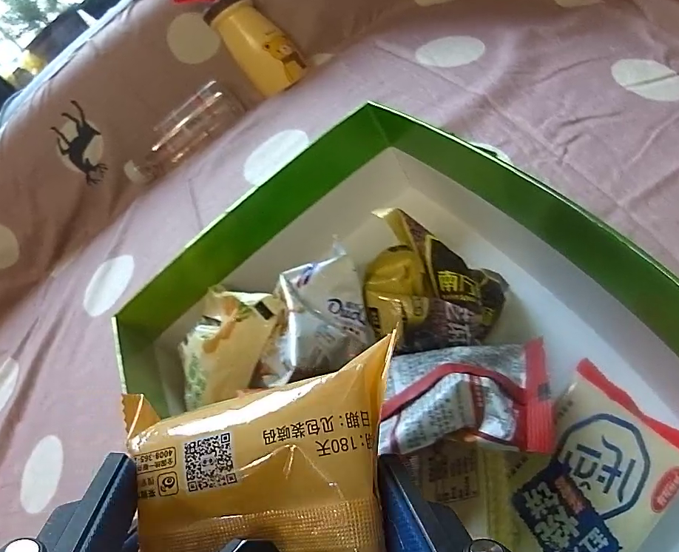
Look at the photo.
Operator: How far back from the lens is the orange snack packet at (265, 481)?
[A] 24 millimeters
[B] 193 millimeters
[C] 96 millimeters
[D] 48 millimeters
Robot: C
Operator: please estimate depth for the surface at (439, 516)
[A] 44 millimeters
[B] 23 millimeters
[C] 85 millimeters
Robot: C
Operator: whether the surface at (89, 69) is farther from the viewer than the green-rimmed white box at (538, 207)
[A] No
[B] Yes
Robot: B
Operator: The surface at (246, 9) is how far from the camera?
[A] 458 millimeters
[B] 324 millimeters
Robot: A
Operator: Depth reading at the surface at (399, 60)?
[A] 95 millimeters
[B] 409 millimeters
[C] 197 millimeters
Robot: B
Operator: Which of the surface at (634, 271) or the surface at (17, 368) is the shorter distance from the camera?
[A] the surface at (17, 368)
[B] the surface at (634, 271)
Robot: B
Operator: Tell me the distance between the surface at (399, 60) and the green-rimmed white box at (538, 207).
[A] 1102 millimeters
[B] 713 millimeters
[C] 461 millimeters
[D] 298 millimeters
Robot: D
